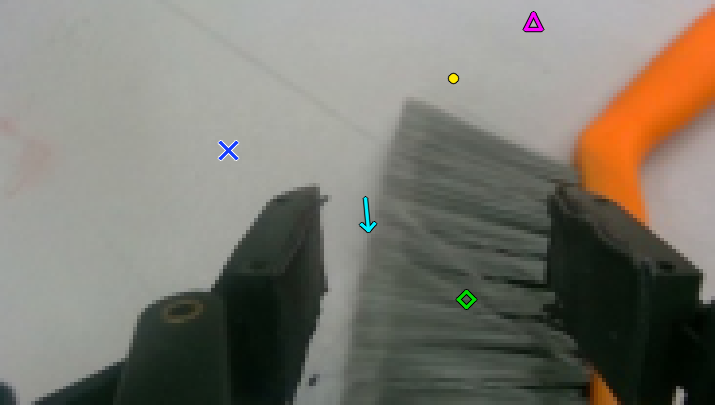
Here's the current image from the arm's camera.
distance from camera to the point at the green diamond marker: 146 millimeters
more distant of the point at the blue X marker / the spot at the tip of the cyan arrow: the point at the blue X marker
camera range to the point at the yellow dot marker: 184 millimeters
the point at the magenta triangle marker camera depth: 187 millimeters
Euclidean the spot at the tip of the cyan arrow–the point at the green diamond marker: 40 millimeters
